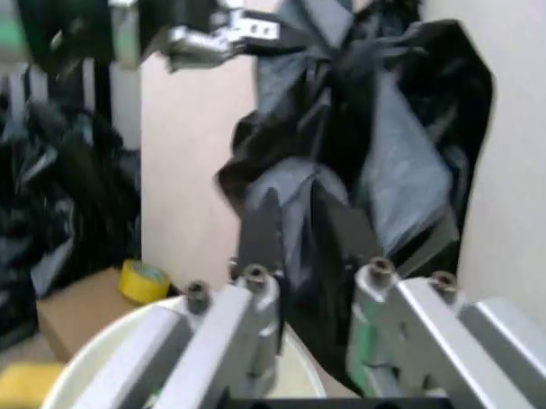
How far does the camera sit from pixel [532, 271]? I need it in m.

about 0.378 m

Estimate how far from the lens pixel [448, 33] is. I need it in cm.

about 24.3 cm

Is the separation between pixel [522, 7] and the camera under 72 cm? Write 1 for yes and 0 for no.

1

